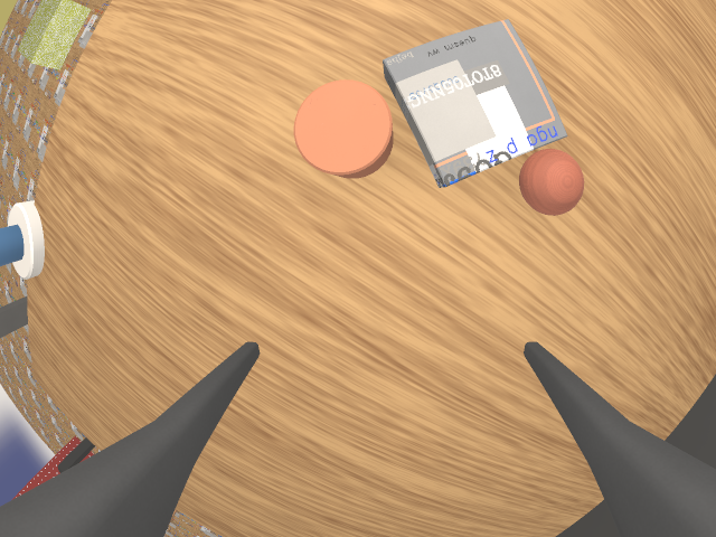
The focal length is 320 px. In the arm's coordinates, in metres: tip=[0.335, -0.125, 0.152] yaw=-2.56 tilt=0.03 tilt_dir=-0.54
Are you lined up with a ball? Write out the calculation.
Ball: at (552, 181)
Where the gripper would land: (393, 284)
Offset right in the image ≈ 0.084 m
Offset up in the image ≈ 0.067 m
Image right, in the arm's axes = (cos(yaw), sin(yaw)) = (cos(-2.56), sin(-2.56)) = (-0.836, -0.549)
Image up, in the arm's axes = (-sin(yaw), cos(yaw)) = (0.549, -0.836)
Move = offset right × image right + offset up × image up = 0.084 × (-0.836, -0.549) + 0.067 × (0.549, -0.836) = (-0.033, -0.102) m
New position = tip + move = (0.335, -0.125) + (-0.033, -0.102) = (0.302, -0.227) m
Distance to move = √((-0.033)² + (-0.102)²) = 0.107 m
Lined up (within 0.02 m)? 0.107 ≥ 0.02, so no
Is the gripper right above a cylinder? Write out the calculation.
Cylinder: at (345, 129)
Where the gripper would land: (393, 284)
Offset right in the image ≈ -0.023 m
Offset up in the image ≈ 0.089 m
Image right, in the arm's axes = (cos(yaw), sin(yaw)) = (cos(-2.56), sin(-2.56)) = (-0.836, -0.549)
Image up, in the arm's axes = (-sin(yaw), cos(yaw)) = (0.549, -0.836)
Move = offset right × image right + offset up × image up = -0.023 × (-0.836, -0.549) + 0.089 × (0.549, -0.836) = (0.068, -0.062) m
New position = tip + move = (0.335, -0.125) + (0.068, -0.062) = (0.403, -0.187) m
Distance to move = √(0.068² + (-0.062)²) = 0.092 m
Lined up (within 0.02 m)? 0.092 ≥ 0.02, so no
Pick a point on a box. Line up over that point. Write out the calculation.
Box: at (473, 101)
Where the gripper would land: (393, 284)
Offset right in the image ≈ 0.043 m
Offset up in the image ≈ 0.108 m
Image right, in the arm's axes = (cos(yaw), sin(yaw)) = (cos(-2.56), sin(-2.56)) = (-0.836, -0.549)
Image up, in the arm's axes = (-sin(yaw), cos(yaw)) = (0.549, -0.836)
Move = offset right × image right + offset up × image up = 0.043 × (-0.836, -0.549) + 0.108 × (0.549, -0.836) = (0.023, -0.114) m
New position = tip + move = (0.335, -0.125) + (0.023, -0.114) = (0.358, -0.239) m
Distance to move = √(0.023² + (-0.114)²) = 0.116 m
Lined up already (within 0.02 m)? 0.116 ≥ 0.02, so no
